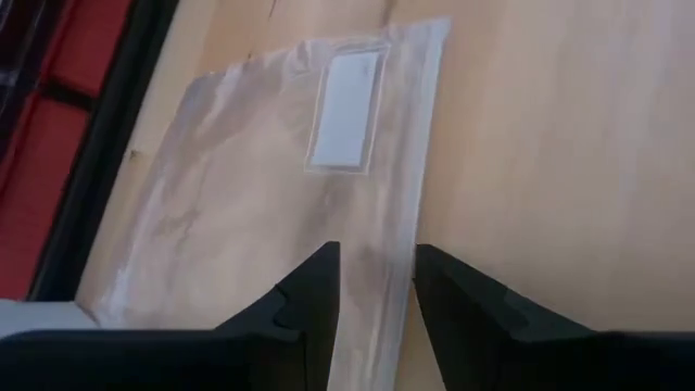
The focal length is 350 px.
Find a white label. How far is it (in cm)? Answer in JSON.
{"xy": [341, 134], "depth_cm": 12.8}
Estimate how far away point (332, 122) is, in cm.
13.2
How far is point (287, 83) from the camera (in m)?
0.15
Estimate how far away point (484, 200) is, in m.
0.09
